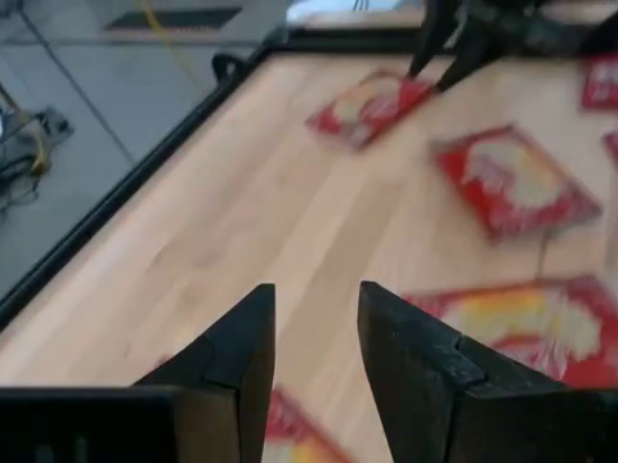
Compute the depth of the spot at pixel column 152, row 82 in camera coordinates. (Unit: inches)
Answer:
Approx. 117.2 inches
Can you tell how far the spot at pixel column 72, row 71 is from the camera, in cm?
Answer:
Approx. 346.3 centimeters
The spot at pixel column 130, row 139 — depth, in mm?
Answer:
Approx. 2488 millimeters
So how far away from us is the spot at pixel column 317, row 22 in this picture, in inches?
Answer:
Approx. 32.4 inches
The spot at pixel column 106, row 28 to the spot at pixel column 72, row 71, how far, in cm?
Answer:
Approx. 89.4 centimeters
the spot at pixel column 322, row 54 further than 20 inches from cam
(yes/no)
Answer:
Yes
